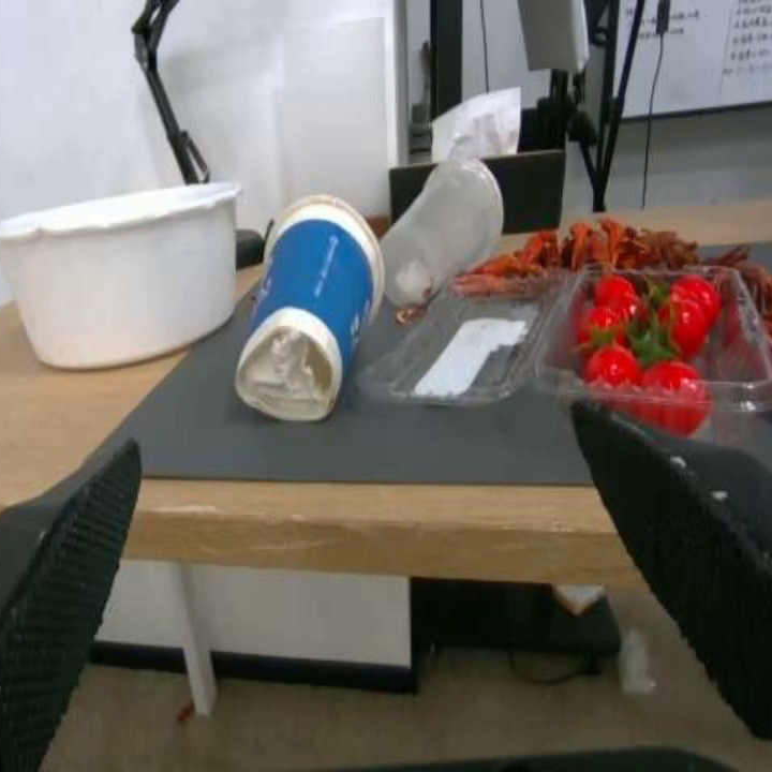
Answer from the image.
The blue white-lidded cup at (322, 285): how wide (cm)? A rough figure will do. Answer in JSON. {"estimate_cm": 7}
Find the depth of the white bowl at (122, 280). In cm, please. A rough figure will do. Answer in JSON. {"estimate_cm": 41}
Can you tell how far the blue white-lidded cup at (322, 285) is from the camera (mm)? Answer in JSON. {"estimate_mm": 321}
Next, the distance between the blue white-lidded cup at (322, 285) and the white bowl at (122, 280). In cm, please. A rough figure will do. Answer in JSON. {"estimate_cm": 18}
